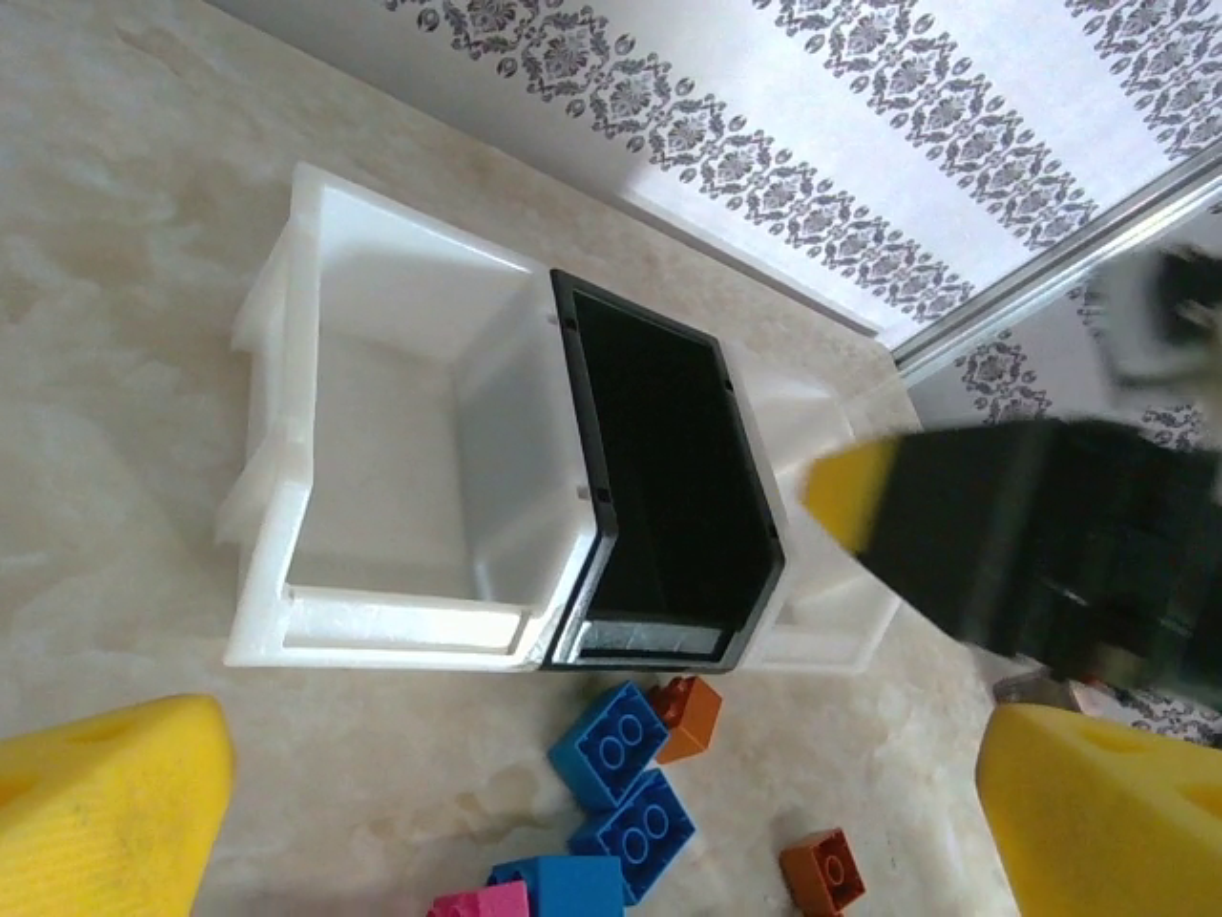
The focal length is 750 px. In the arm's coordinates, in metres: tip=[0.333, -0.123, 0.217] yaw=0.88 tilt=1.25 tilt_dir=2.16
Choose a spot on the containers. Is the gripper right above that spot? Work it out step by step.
Containers: pixel (392, 478)
Going straight down, the gripper lands: below the picture
Gap right in the picture ~ 0.037 m
Gap up in the picture ~ 0.178 m
Picture right, in the arm's axes = (cos(yaw), sin(yaw)) = (cos(0.88), sin(0.88)) = (0.637, 0.771)
Picture up, in the arm's axes = (-sin(yaw), cos(yaw)) = (-0.771, 0.637)
Move = gap right * picture right + gap up * picture up = 0.037 * (0.637, 0.771) + 0.178 * (-0.771, 0.637) = (-0.114, 0.142) m
New position = tip + move = (0.333, -0.123) + (-0.114, 0.142) = (0.219, 0.019) m
Length of the move = sqrt((-0.114)**2 + 0.142**2) = 0.182 m
Lined up (within 0.02 m)? 0.182 >= 0.02, so no
